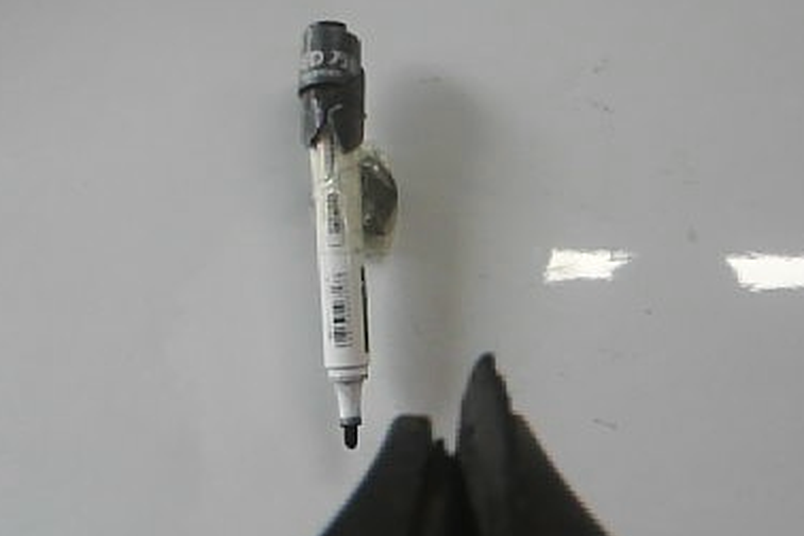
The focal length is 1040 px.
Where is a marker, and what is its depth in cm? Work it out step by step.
Pixel: (330, 52)
Edges: (327, 21), (350, 448)
Size in pixels = √((350 - 327)² + (448 - 21)²) = 428 px
Real size ≈ 13.9 cm
Distance = focal length × real size / size in pixels = 1040 × 13.9 / 428 = 33.8 cm
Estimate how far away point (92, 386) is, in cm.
35.8
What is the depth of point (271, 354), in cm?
35.8
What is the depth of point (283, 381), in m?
0.36
